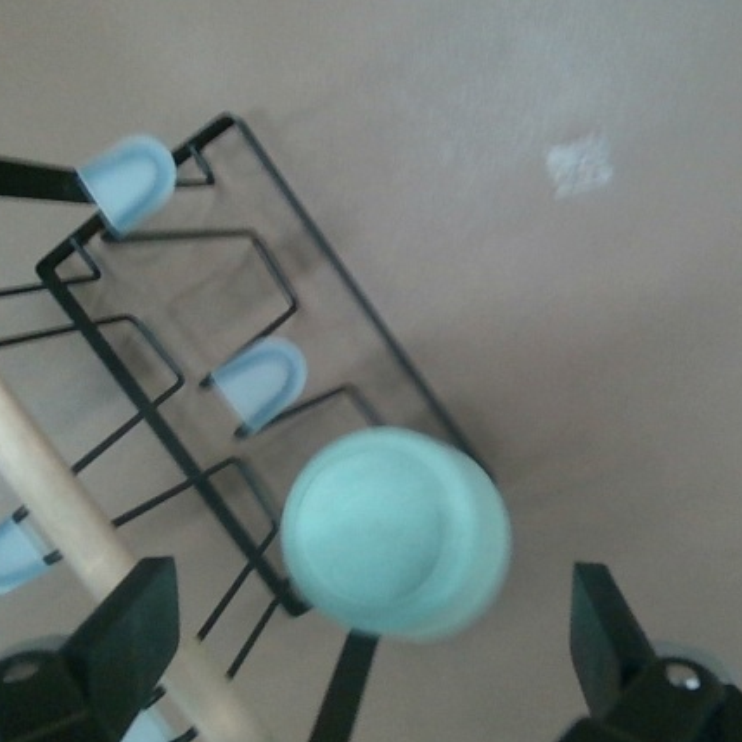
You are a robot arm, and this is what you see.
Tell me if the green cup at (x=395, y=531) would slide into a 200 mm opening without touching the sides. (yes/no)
yes
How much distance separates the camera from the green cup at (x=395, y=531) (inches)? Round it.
Looks like 8 in.
